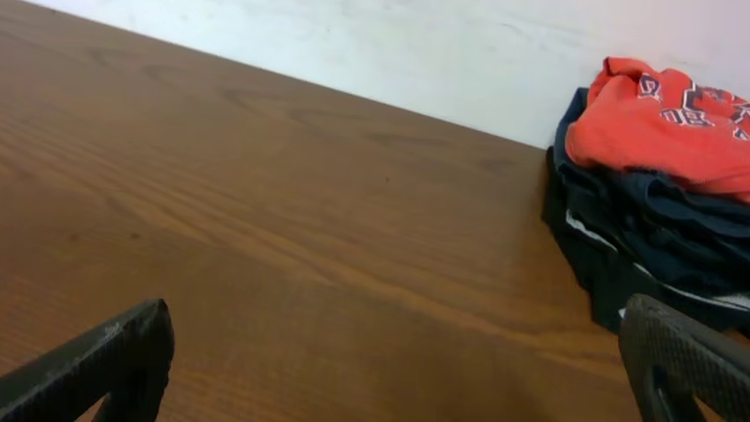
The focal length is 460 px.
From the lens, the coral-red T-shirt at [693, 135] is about 38 cm away.
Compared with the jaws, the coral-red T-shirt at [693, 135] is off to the right.
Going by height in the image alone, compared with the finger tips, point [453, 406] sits lower.
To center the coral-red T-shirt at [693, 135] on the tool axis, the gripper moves 25 cm right and 6 cm down.
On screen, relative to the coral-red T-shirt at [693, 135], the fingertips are lower.
